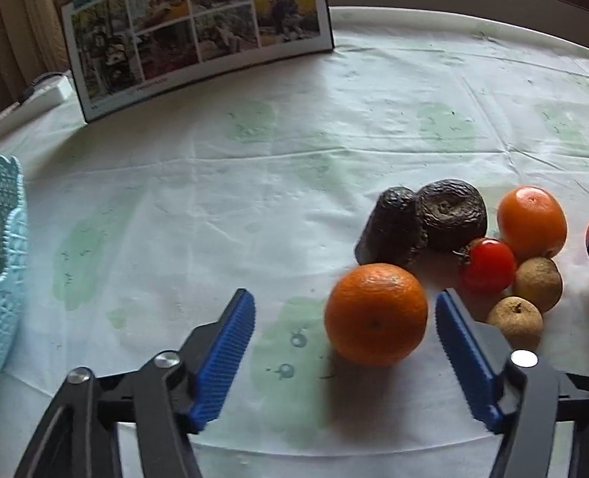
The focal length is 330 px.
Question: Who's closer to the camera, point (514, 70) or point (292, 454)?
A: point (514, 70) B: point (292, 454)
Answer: B: point (292, 454)

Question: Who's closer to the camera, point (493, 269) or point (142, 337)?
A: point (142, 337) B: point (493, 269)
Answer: B: point (493, 269)

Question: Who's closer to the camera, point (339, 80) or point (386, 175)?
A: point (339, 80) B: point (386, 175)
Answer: B: point (386, 175)

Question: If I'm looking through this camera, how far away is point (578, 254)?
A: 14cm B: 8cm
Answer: A: 14cm

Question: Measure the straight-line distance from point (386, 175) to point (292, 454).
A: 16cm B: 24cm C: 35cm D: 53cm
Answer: A: 16cm

